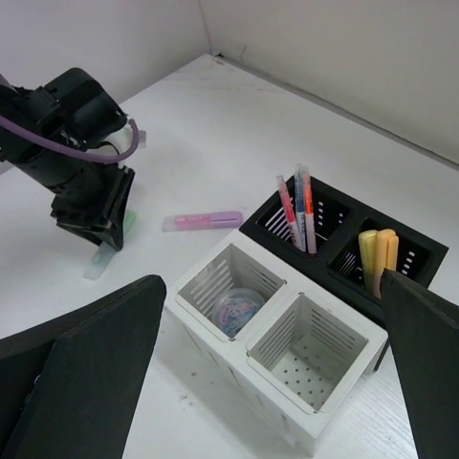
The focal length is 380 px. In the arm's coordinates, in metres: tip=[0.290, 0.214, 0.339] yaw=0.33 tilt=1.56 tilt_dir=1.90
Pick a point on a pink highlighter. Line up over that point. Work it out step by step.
Pink highlighter: pixel (204, 220)
Spot straight below the gripper: (291, 408)
Offset right in the image ≈ -0.129 m
Offset up in the image ≈ 0.288 m
Image right, in the arm's axes = (cos(yaw), sin(yaw)) = (cos(0.33), sin(0.33)) = (0.946, 0.324)
Image up, in the arm's axes = (-sin(yaw), cos(yaw)) = (-0.324, 0.946)
Move = offset right * image right + offset up * image up = -0.129 * (0.946, 0.324) + 0.288 * (-0.324, 0.946) = (-0.215, 0.231) m
Goal = tip + move = (0.290, 0.214) + (-0.215, 0.231) = (0.075, 0.445) m
Distance to move = sqrt((-0.215)^2 + 0.231^2) = 0.316 m
Lined up before the move (within 0.02 m)? 0.316 >= 0.02, so no
